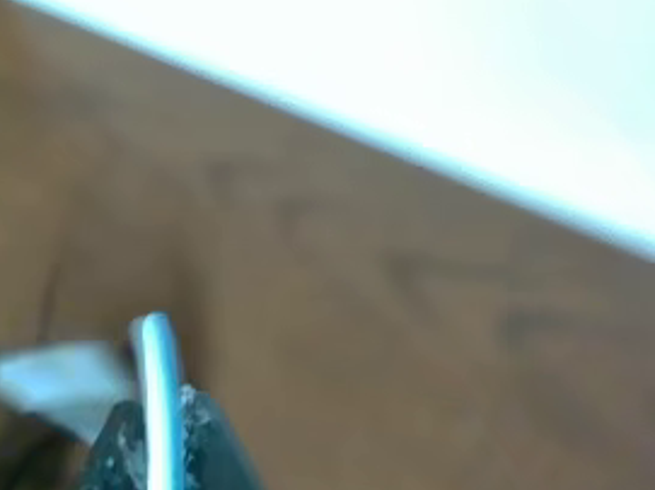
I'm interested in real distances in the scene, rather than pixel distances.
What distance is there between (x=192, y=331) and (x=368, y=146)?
230mm

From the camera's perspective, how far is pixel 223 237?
0.67 meters

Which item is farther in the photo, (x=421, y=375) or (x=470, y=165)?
(x=470, y=165)

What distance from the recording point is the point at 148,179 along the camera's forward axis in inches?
28.55

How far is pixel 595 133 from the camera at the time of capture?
56.8 cm

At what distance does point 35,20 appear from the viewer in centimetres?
93.5

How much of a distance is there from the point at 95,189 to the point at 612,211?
1.418ft

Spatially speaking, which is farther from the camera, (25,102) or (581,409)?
(25,102)

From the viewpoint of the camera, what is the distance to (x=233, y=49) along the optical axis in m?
0.76

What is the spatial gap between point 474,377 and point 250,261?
194 mm

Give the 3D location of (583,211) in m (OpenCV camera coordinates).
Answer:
(0.180, -0.026, 0.625)

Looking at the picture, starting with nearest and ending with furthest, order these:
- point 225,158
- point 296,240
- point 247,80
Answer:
point 296,240, point 225,158, point 247,80

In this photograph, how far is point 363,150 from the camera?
708 mm

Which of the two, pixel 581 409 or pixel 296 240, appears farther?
pixel 296 240

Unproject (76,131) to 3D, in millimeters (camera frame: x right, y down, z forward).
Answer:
(-261, -118, 785)

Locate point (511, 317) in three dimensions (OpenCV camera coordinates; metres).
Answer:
(0.122, 0.049, 0.590)

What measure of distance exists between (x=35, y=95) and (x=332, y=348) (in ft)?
1.57

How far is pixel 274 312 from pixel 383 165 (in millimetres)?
168

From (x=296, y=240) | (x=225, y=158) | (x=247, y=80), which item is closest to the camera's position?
(x=296, y=240)

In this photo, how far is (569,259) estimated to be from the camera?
61.4 cm

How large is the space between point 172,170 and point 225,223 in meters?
0.09

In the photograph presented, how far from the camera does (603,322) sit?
581 mm

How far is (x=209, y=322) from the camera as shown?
2.027ft
